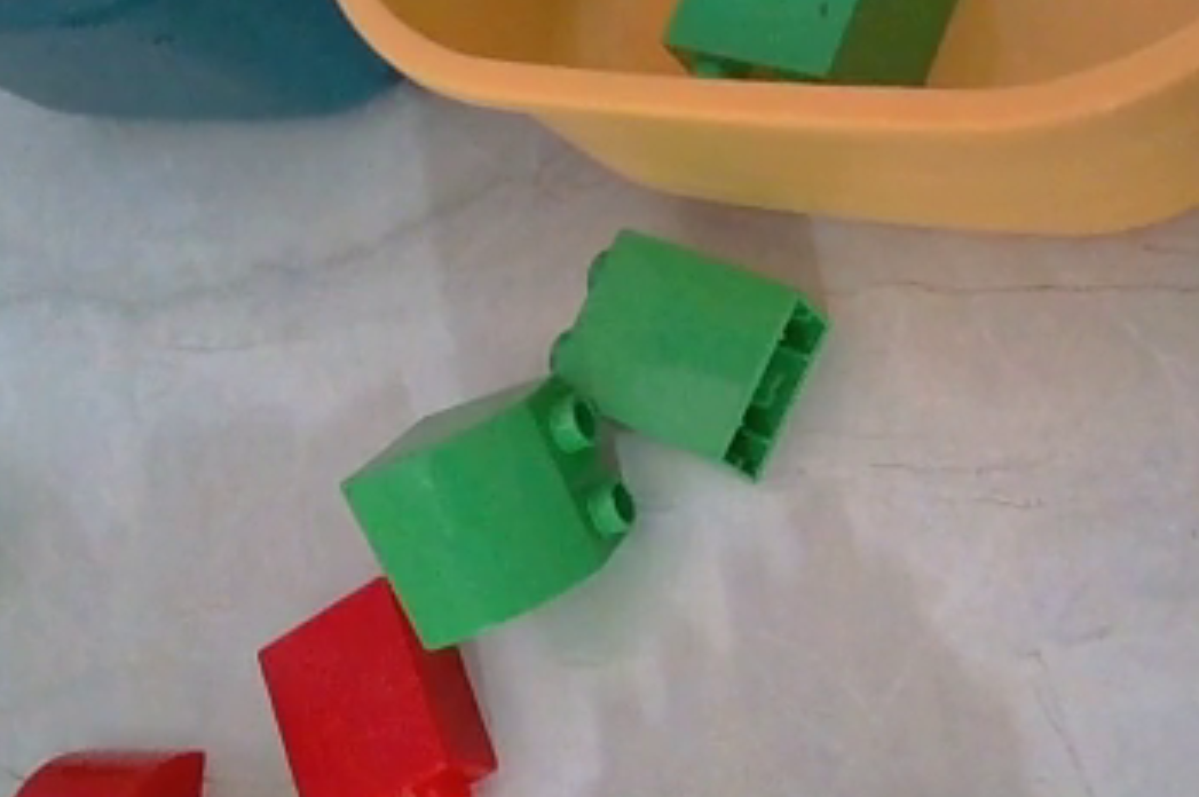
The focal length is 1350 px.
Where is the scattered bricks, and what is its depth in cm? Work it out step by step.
Position in the image: (379, 716)
Edge pixels: (281, 748), (474, 684)
Apparent size = √((474 - 281)² + (748 - 684)²) = 203 px
Physical size ≈ 3.6 cm
Distance from the camera = focal length · physical size / apparent size = 1350 · 3.6 / 203 = 23.9 cm
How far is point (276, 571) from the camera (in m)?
0.271
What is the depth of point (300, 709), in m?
0.243
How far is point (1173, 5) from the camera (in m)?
0.220
